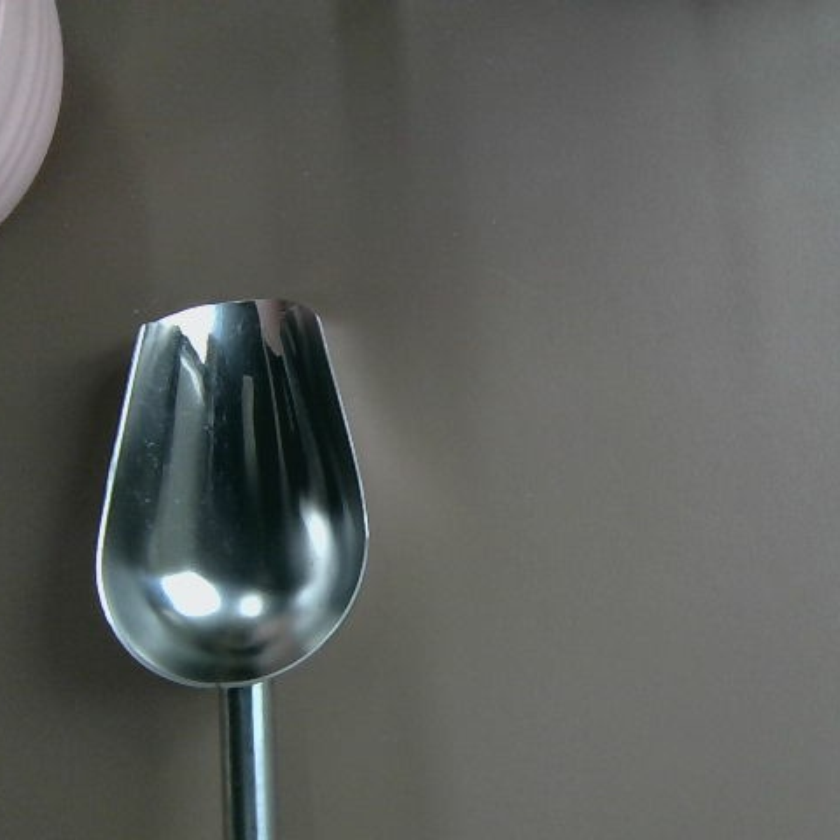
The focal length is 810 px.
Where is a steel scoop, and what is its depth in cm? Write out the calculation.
Pixel: (231, 541)
Opposite edges: (99, 545), (358, 586)
Size in pixels = sqrt((358 - 99)^2 + (586 - 545)^2) = 262 px
Real size ≈ 9.2 cm
Distance from the camera = focal length * real size / size in pixels = 810 * 9.2 / 262 = 28.4 cm
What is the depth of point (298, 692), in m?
0.324
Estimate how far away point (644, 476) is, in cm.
32.8
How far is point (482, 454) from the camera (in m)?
0.327
